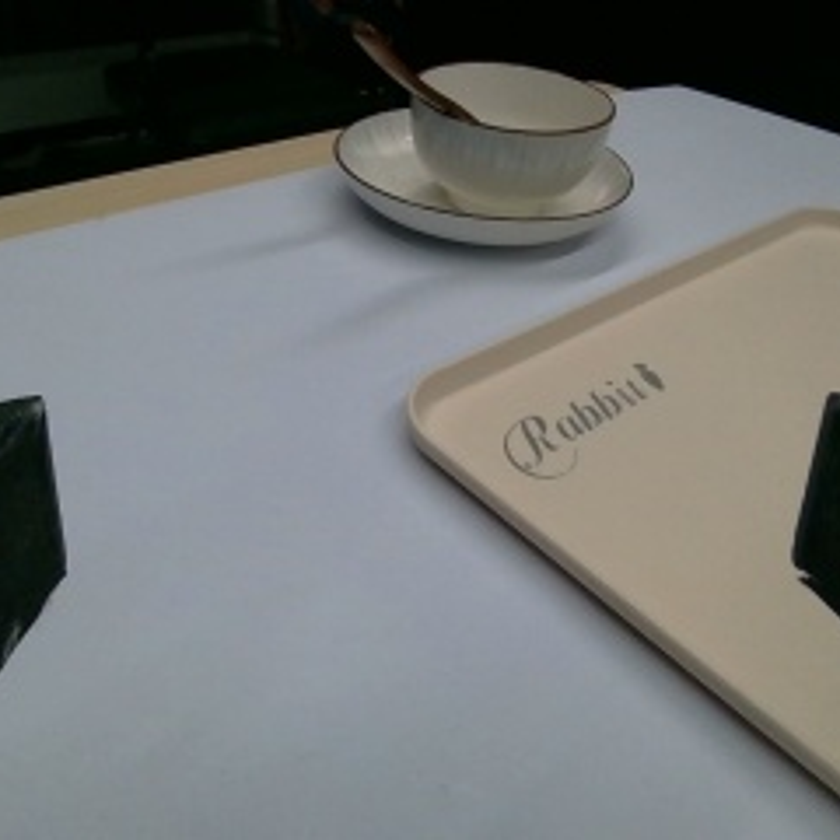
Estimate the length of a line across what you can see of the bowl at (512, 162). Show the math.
Actual span ~ 10.1 cm
Edges: (414, 140), (603, 140)
Span in the image = 603 - 414 = 189 px
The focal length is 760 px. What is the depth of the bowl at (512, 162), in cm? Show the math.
Depth = focal length * actual span / span in the image = 760 * 10.1 / 189 = 40.6 cm
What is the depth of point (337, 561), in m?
0.250
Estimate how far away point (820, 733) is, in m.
0.214
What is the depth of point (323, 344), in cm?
34.8
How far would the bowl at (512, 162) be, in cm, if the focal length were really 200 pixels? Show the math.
Depth = focal length * actual span / span in the image = 200 * 10.1 / 189 = 10.7 cm
